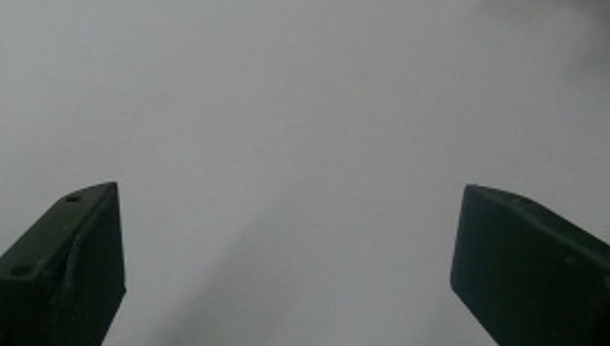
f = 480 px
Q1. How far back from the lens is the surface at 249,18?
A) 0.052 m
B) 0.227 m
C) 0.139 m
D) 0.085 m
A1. B)

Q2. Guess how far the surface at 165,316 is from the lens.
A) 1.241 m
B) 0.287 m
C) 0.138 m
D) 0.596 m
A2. C)

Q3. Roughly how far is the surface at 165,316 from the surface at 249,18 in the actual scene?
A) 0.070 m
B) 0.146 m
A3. B)

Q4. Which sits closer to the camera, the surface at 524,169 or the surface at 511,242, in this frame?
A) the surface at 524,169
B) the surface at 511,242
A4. B)

